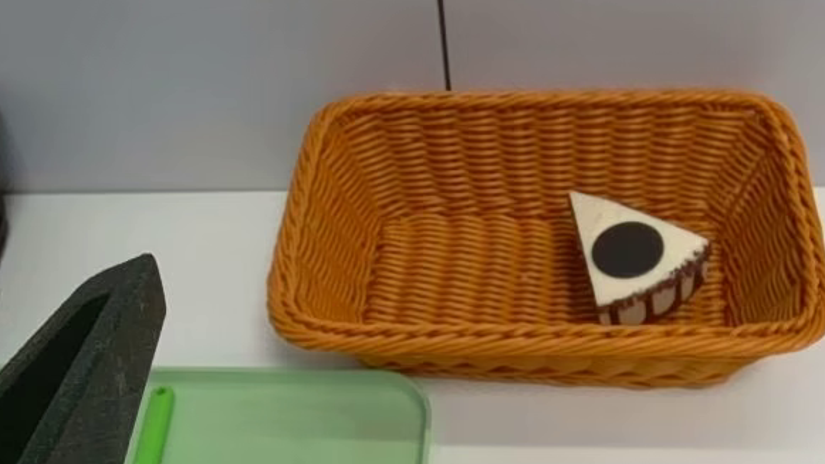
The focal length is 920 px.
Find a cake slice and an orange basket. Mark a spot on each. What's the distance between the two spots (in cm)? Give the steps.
Cake slice: at (641, 251), depth ≈ 52.4 cm
Orange basket: at (426, 258), depth ≈ 61.1 cm
Offset in the image plane ≈ 12.2 cm
Depth offset = 61.1 − 52.4 = 8.7 cm
Total distance = √(offset in the image plane² + depth offset²) = √(12.2² + 8.7²) = 15.0 cm
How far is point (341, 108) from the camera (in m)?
0.59
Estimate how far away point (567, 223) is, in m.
0.62
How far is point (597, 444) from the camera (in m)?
0.53
